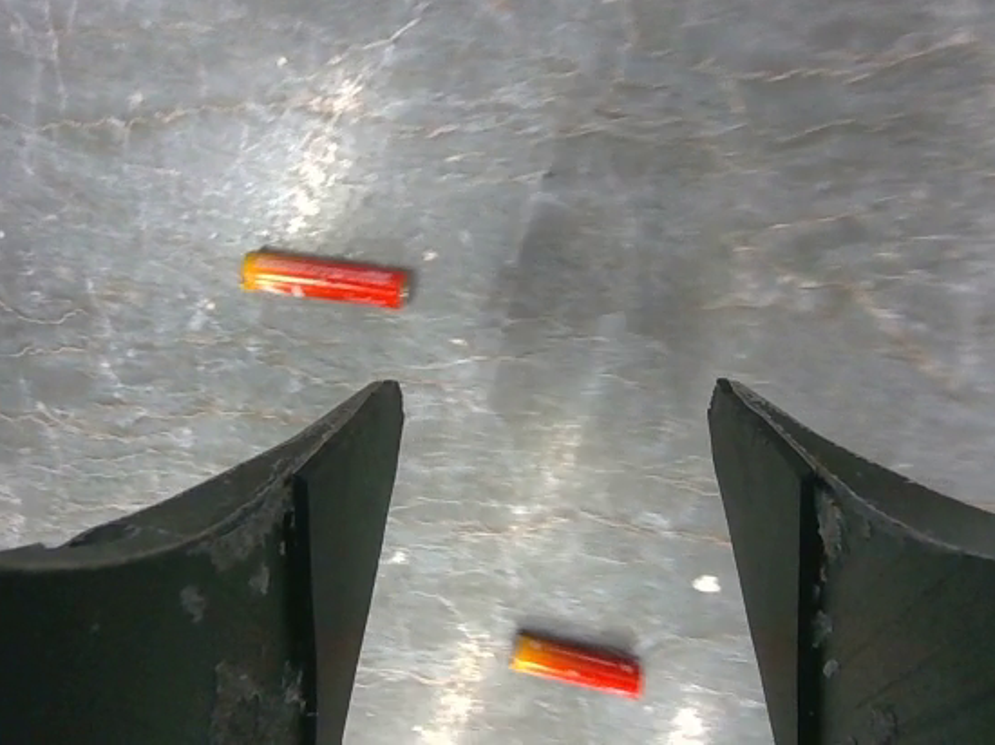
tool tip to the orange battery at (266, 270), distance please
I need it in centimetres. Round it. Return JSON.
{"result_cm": 10}
